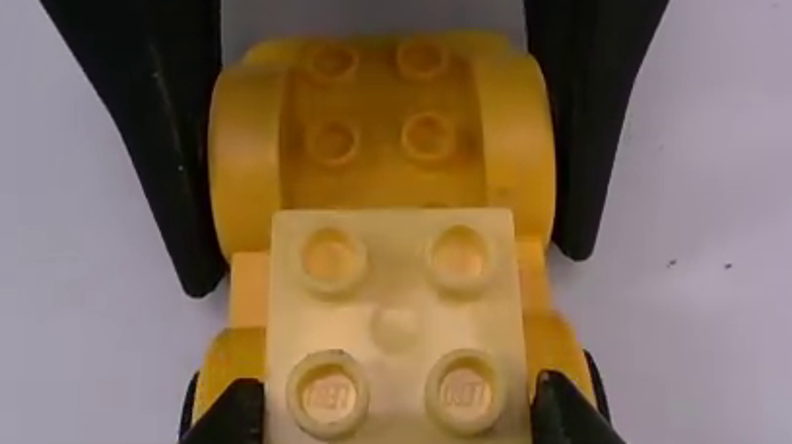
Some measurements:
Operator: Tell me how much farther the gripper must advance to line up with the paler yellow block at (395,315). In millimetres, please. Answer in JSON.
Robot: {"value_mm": 6}
